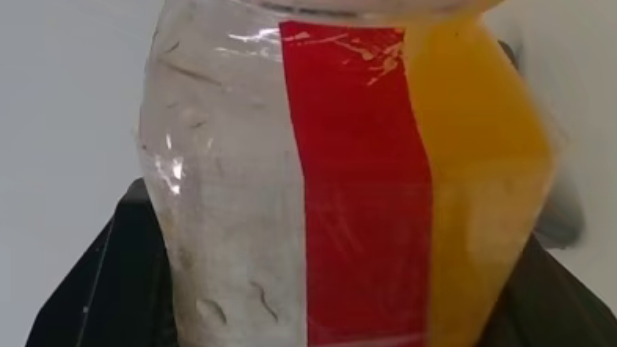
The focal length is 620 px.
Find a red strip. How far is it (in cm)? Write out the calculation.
Location: (366, 171)
Edges: (306, 263), (429, 257)
Size in pixels = √((429 − 306)² + (263 − 257)²) = 123 px
Physical size ≈ 1.2 cm
Distance = focal length × physical size / size in pixels = 620 × 1.2 / 123 = 6.0 cm
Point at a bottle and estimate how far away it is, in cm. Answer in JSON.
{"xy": [366, 212], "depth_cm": 6.2}
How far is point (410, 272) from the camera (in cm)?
6.4
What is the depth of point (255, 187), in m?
0.06
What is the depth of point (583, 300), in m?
0.07
